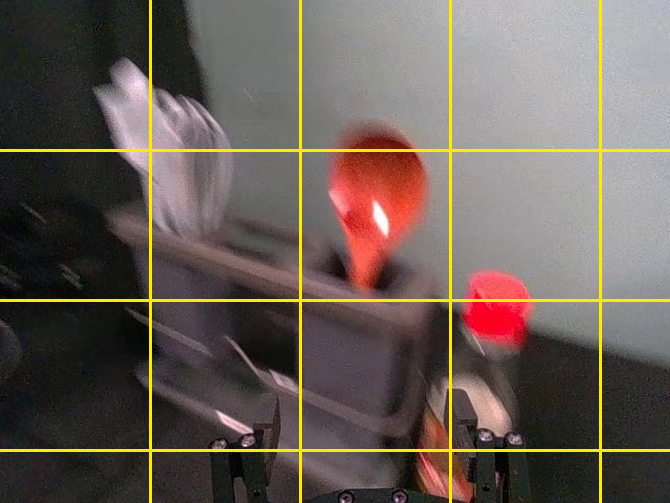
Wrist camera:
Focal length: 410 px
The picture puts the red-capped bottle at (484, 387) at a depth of 22.6 centimeters.
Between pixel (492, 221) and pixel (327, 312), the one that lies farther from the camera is pixel (492, 221).
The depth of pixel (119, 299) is 47.9 centimeters.
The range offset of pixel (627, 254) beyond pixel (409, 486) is 36.7 centimeters.
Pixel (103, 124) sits 79.2 centimeters from the camera.
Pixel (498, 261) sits 76.3 centimeters from the camera.
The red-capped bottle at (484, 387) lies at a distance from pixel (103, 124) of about 84.0 centimeters.
